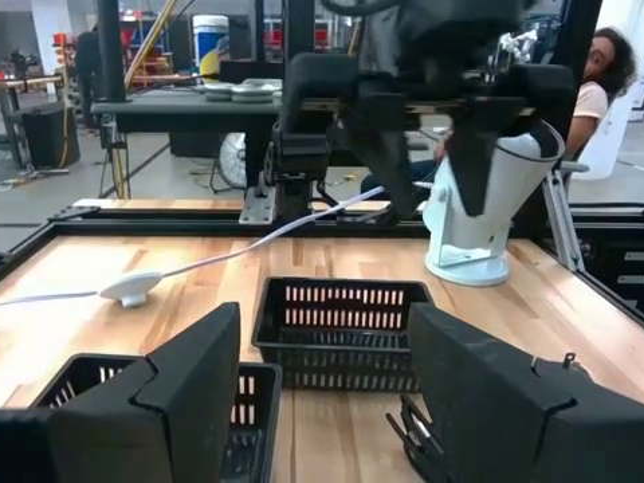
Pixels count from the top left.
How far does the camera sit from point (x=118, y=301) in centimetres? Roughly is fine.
46 cm
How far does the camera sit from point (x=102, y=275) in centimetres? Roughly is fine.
51 cm
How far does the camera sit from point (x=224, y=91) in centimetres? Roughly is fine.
100 cm
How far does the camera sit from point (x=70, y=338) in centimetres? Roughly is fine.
40 cm
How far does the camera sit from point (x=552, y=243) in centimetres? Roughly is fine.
65 cm
